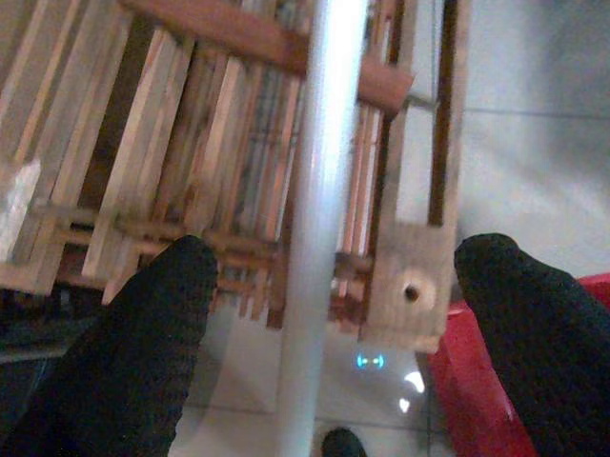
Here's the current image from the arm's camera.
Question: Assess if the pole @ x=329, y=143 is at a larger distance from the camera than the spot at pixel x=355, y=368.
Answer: No.

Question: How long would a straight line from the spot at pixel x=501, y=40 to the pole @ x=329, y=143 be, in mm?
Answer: Approximately 761 mm.

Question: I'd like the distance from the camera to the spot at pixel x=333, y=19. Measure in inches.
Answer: Approximately 5 in.

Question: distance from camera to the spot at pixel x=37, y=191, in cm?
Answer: Approximately 19 cm.

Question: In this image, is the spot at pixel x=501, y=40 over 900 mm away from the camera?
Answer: No.

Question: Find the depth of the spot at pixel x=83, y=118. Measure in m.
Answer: Approximately 0.21 m.

